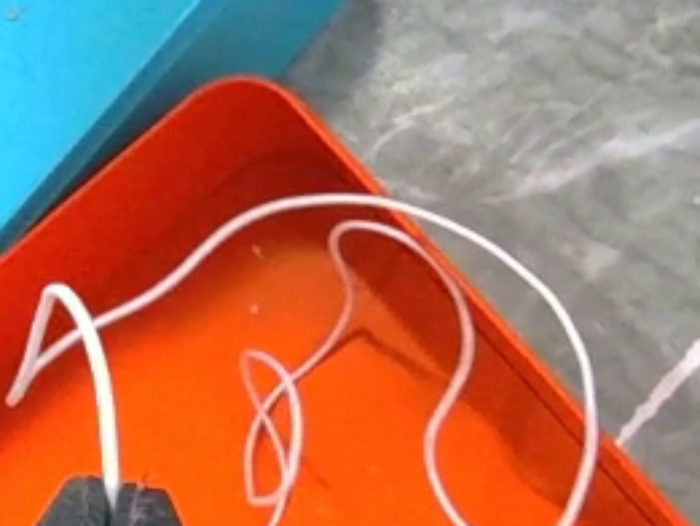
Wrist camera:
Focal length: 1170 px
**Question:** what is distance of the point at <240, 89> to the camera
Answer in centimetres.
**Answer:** 31 centimetres

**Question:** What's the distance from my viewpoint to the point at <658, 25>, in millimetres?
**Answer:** 357 millimetres

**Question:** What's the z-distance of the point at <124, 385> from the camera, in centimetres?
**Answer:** 35 centimetres

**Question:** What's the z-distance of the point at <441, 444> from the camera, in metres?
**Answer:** 0.33 metres

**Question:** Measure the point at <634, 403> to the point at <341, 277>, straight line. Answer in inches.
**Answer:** 3 inches

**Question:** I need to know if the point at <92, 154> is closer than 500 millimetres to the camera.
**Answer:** yes

